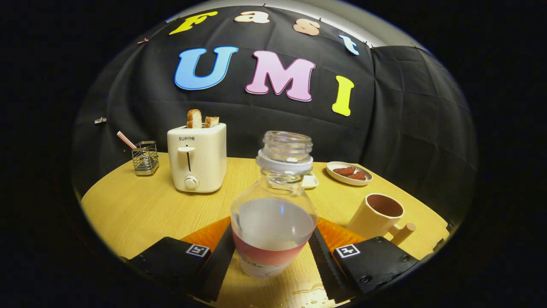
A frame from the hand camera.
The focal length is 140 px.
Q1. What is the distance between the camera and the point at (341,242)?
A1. About 8.1 cm.

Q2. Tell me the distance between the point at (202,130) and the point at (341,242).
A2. About 27.4 cm.

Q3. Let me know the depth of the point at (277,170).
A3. About 8.1 cm.

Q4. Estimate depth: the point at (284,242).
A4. About 7.9 cm.

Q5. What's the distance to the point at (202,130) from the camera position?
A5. About 22.8 cm.

